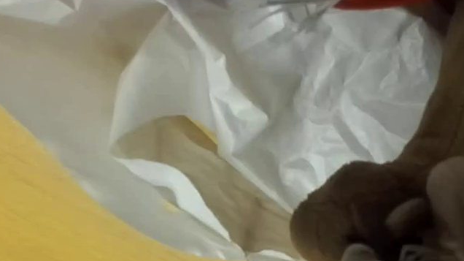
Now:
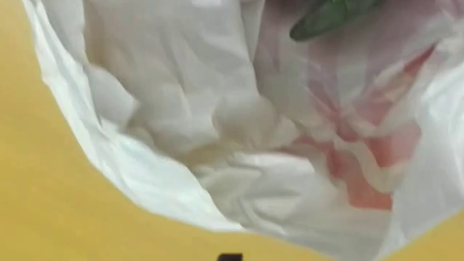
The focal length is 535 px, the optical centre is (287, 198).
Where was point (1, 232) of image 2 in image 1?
out of view
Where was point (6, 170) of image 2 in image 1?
out of view
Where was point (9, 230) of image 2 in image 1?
out of view
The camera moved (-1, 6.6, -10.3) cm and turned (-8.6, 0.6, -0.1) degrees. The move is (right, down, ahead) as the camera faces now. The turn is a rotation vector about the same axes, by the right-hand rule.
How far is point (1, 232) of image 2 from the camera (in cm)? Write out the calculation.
In image 1: out of view, so can't triangulate
Depth ≈ 58.8 cm
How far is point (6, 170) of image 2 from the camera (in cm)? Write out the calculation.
In image 1: out of view, so can't triangulate
Depth ≈ 52.8 cm
